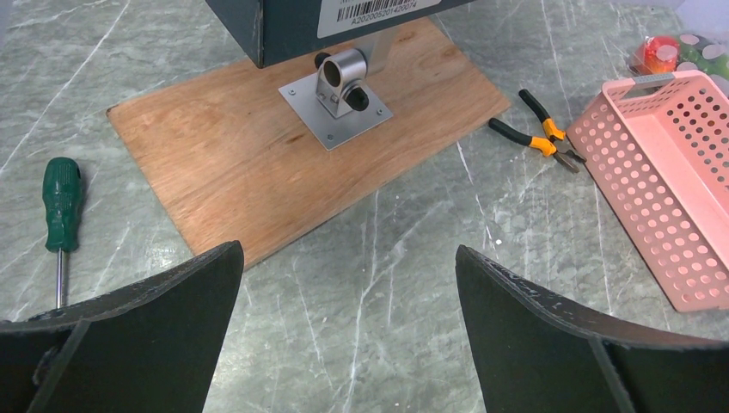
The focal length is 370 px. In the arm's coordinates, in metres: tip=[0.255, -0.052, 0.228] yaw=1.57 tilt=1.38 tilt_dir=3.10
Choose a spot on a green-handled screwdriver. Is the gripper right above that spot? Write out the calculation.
Green-handled screwdriver: at (62, 178)
Going straight down, the gripper lands at: (304, 337)
Gap right in the image ≈ -0.228 m
Gap up in the image ≈ 0.120 m
Image right, in the arm's axes = (cos(yaw), sin(yaw)) = (cos(1.57), sin(1.57)) = (0.001, 1.000)
Image up, in the arm's axes = (-sin(yaw), cos(yaw)) = (-1.000, 0.001)
Move = gap right × image right + gap up × image up = -0.228 × (0.001, 1.000) + 0.120 × (-1.000, 0.001) = (-0.120, -0.228) m
Goal = tip + move = (0.255, -0.052) + (-0.120, -0.228) = (0.135, -0.280) m
Distance to move = √((-0.120)² + (-0.228)²) = 0.258 m
Lined up (within 0.02 m)? 0.258 ≥ 0.02, so no
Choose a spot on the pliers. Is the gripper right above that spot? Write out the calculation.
Pliers: at (537, 142)
Going straight down, the gripper lands at: (304, 337)
Gap right in the image ≈ 0.283 m
Gap up in the image ≈ 0.255 m
Image right, in the arm's axes = (cos(yaw), sin(yaw)) = (cos(1.57), sin(1.57)) = (0.001, 1.000)
Image up, in the arm's axes = (-sin(yaw), cos(yaw)) = (-1.000, 0.001)
Move = gap right × image right + gap up × image up = 0.283 × (0.001, 1.000) + 0.255 × (-1.000, 0.001) = (-0.255, 0.283) m
Goal = tip + move = (0.255, -0.052) + (-0.255, 0.283) = (0.000, 0.231) m
Distance to move = √((-0.255)² + 0.283²) = 0.381 m
Lined up (within 0.02 m)? 0.381 ≥ 0.02, so no
